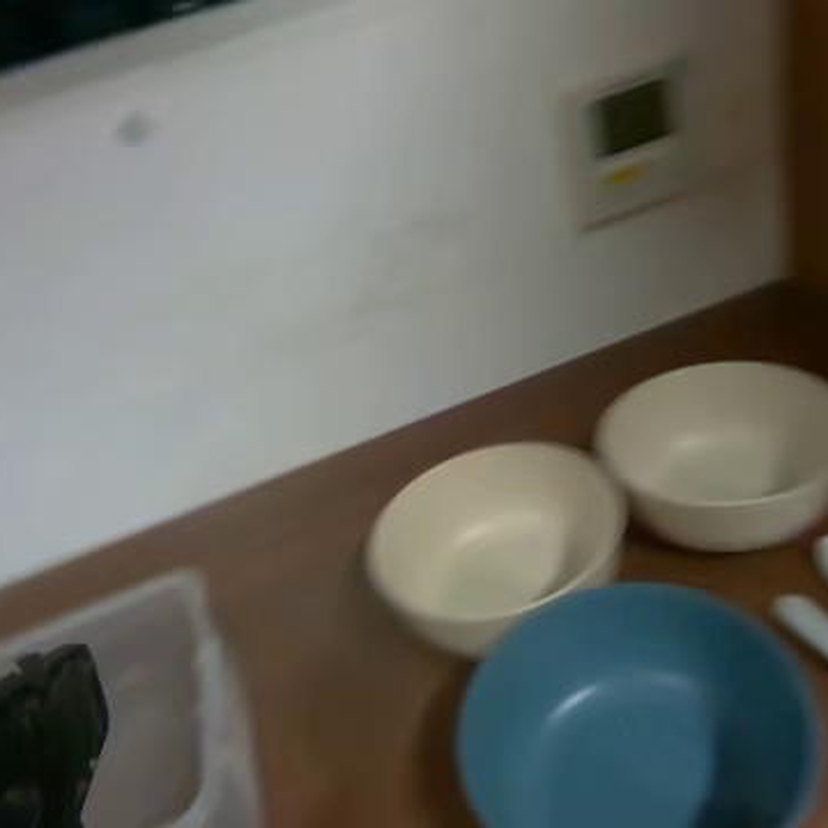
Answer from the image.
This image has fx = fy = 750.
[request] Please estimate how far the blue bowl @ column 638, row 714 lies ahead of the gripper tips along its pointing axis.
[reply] 0.239 m
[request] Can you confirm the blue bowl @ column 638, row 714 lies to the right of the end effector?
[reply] yes
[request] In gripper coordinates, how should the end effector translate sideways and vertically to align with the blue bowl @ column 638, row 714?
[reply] 0.099 m right; 0.258 m down
